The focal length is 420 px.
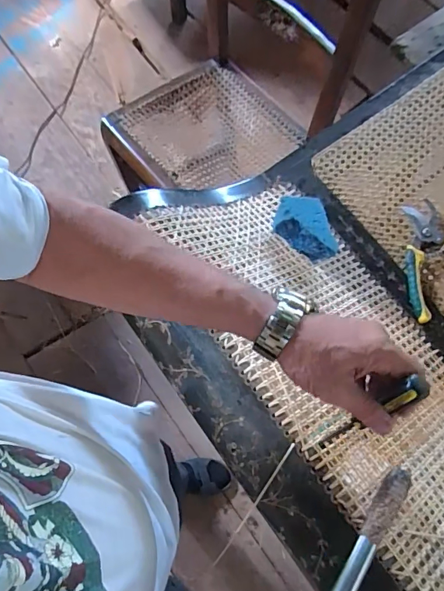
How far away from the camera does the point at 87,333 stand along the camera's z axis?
1.46 metres

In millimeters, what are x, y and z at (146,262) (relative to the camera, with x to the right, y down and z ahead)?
(-61, -19, 352)

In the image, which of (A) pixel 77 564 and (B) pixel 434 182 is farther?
(B) pixel 434 182

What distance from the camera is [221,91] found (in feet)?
4.32

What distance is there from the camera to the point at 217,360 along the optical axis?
490mm

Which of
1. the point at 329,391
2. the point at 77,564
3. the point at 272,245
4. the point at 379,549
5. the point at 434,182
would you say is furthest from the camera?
the point at 434,182

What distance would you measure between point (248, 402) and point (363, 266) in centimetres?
32.1

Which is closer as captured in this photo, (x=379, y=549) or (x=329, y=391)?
(x=329, y=391)

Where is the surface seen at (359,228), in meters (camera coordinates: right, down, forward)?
(0.217, -0.088, 0.709)

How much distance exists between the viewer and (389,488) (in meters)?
0.37

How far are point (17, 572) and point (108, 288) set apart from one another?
219 mm

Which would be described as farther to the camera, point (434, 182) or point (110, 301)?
point (434, 182)

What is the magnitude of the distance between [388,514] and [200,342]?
0.28m

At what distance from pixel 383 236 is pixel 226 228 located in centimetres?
25.2

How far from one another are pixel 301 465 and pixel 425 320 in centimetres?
31.7

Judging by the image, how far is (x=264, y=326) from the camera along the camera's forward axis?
346 millimetres

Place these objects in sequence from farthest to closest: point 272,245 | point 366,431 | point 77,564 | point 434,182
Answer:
1. point 434,182
2. point 272,245
3. point 366,431
4. point 77,564

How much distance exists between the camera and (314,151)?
768mm

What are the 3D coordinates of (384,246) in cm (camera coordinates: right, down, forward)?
(25.5, -6.0, 69.4)

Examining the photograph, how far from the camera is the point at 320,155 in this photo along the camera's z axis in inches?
30.05

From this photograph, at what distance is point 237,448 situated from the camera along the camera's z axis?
457 mm

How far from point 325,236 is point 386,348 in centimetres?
30.0

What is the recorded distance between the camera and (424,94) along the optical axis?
0.80m
